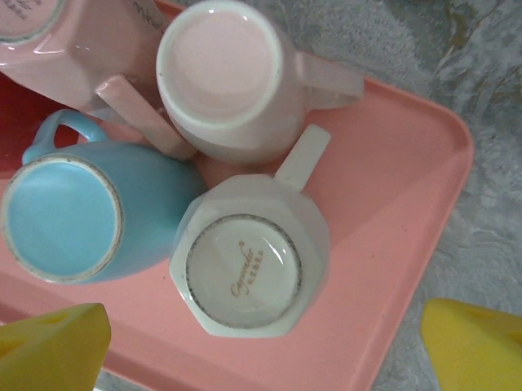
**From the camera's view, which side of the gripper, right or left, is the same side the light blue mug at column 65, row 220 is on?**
left

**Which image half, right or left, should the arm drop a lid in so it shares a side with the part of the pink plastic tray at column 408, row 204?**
right

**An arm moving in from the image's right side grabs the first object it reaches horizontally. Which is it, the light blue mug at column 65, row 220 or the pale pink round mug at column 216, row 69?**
the pale pink round mug

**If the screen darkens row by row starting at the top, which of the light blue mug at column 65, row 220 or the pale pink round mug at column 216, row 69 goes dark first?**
the pale pink round mug

